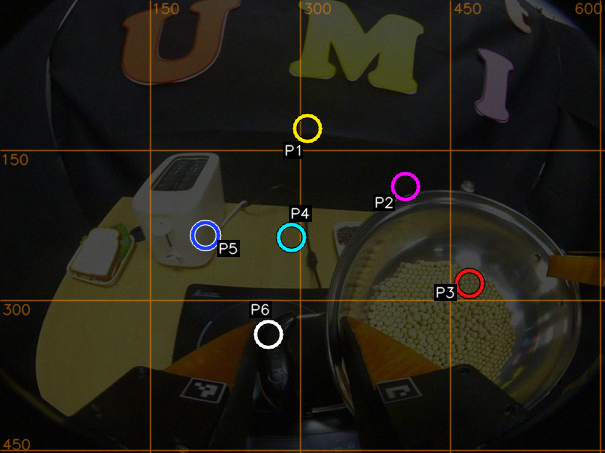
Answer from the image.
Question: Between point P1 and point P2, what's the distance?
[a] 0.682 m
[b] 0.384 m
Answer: b

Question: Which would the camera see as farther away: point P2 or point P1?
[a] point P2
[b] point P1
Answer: a

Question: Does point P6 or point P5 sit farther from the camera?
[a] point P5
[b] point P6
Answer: a

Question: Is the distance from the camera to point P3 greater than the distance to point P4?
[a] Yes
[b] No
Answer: b

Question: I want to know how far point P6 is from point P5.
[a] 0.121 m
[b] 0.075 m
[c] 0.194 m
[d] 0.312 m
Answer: d

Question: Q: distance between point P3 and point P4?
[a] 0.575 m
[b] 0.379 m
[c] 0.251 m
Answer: b

